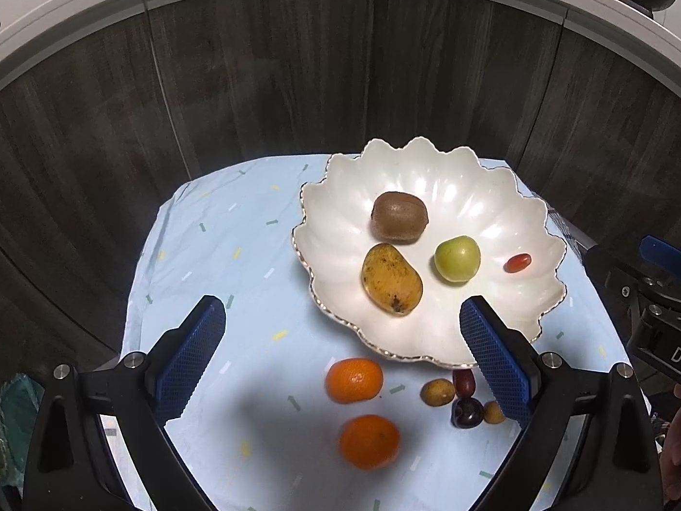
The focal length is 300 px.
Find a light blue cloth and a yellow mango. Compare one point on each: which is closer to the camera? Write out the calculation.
Light blue cloth: at (230, 234), depth ≈ 33.6 cm
Yellow mango: at (391, 278), depth ≈ 25.8 cm
Depths: 25.8 < 33.6
Closer: yellow mango
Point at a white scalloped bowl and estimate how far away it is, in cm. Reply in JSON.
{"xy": [501, 196], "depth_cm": 33.2}
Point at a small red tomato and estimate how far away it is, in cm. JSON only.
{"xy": [518, 262], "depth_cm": 28.3}
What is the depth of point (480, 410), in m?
0.187
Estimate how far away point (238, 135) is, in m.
0.501
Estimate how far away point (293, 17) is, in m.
0.427
